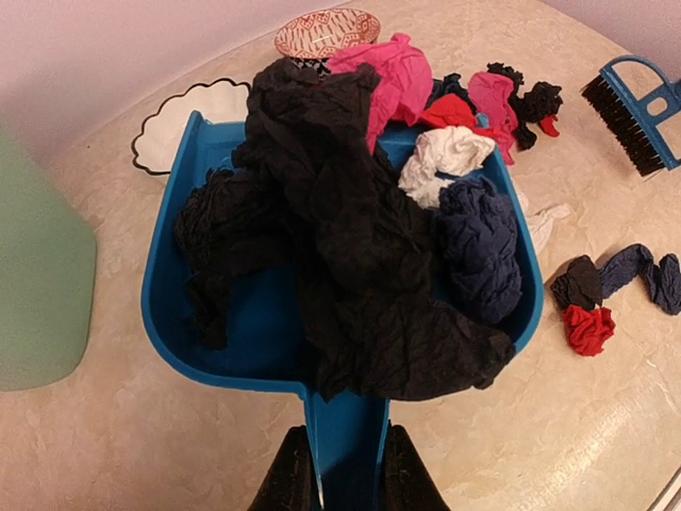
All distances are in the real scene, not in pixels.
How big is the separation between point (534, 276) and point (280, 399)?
200 millimetres

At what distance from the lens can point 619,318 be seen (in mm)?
234

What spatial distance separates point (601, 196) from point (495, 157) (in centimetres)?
24.9

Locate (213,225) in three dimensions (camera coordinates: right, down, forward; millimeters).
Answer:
(-36, -9, 102)

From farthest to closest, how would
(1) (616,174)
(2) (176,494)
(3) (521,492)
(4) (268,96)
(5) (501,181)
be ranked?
(1) (616,174) > (2) (176,494) > (3) (521,492) > (5) (501,181) > (4) (268,96)

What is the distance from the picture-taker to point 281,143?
86 millimetres

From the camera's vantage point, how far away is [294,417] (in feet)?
0.778

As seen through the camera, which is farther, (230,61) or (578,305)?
(230,61)

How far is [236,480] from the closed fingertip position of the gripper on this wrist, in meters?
0.177

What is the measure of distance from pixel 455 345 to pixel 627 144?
1.039 feet

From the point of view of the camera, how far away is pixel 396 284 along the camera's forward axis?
0.264ft

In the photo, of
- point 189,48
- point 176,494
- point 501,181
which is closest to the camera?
point 501,181

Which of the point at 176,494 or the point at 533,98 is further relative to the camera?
the point at 533,98

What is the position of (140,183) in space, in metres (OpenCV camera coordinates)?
(-0.222, -0.080, 0.371)

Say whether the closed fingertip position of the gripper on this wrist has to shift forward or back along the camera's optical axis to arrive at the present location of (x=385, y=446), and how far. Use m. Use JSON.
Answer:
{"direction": "back", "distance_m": 0.017}

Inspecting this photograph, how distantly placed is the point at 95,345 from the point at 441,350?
12.79 inches

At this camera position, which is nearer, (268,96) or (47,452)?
(268,96)

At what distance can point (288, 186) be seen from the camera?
8.5 cm

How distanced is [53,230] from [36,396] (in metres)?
0.165

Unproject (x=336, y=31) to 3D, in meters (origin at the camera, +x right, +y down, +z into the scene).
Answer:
(-0.006, -0.273, 0.402)

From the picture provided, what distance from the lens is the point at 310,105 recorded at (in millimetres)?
88

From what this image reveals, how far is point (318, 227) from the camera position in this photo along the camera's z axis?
3.30 inches

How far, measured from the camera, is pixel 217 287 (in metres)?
0.103

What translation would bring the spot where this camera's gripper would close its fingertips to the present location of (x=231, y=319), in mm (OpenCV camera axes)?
(-36, -31, 19)

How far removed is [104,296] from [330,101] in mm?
319

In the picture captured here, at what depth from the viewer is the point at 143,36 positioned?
42.0cm

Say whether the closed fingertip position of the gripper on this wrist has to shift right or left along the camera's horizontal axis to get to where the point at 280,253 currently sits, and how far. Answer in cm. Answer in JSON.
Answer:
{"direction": "left", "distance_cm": 1.8}
